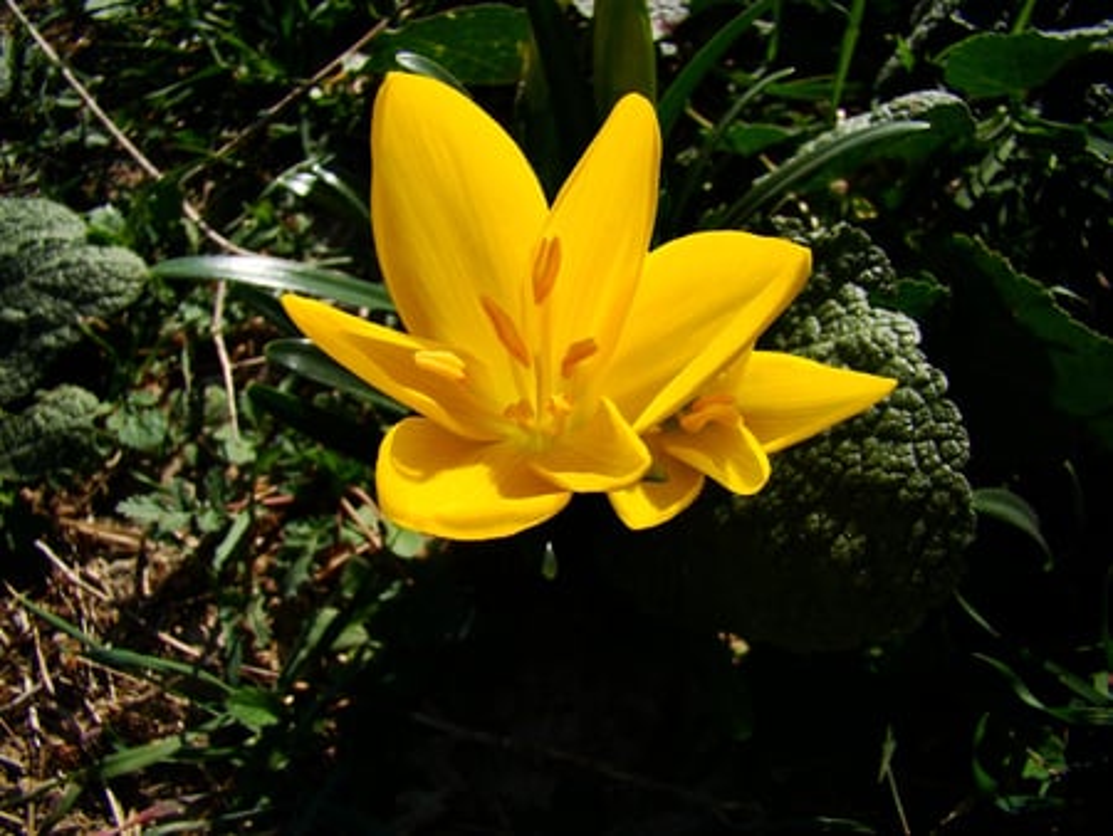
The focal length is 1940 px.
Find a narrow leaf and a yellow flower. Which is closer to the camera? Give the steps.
Narrow leaf: at (275, 278), depth: about 28.5 cm
Yellow flower: at (560, 327), depth: about 24.8 cm
Compare the depths: 24.8 < 28.5
Closer to the camera: yellow flower
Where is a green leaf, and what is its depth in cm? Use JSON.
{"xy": [864, 147], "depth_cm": 28.2}
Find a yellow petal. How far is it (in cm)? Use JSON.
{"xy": [451, 211], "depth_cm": 24.6}
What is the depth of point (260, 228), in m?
0.344
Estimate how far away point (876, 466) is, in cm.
25.7
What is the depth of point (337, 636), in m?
0.299
